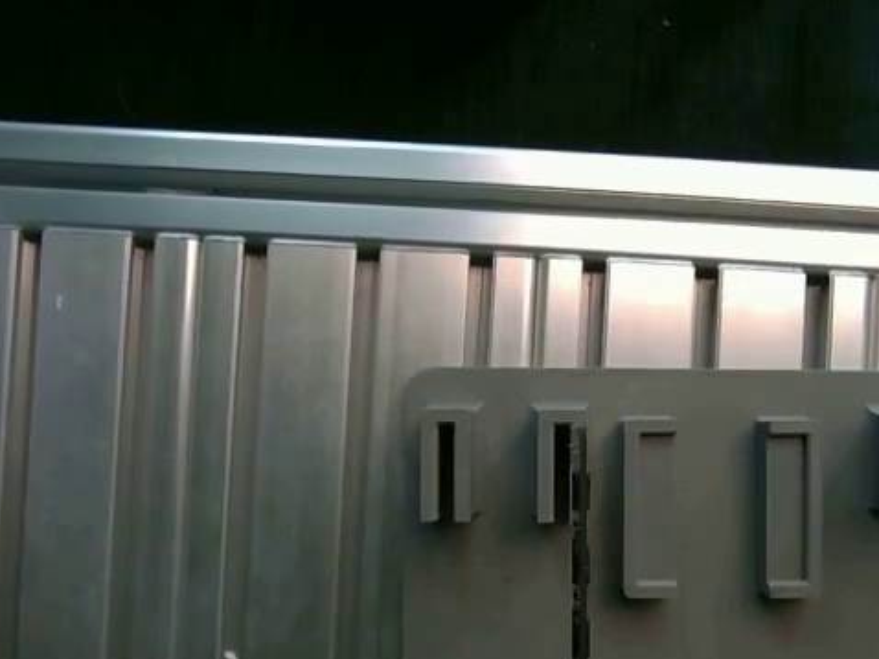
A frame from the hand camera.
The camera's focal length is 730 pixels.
Edge to edge, the narrow grey slotted block at pixel (789, 453) spans 2 cm.
Measured end to end, the narrow grey slotted block at pixel (789, 453) is approximately 6 cm.
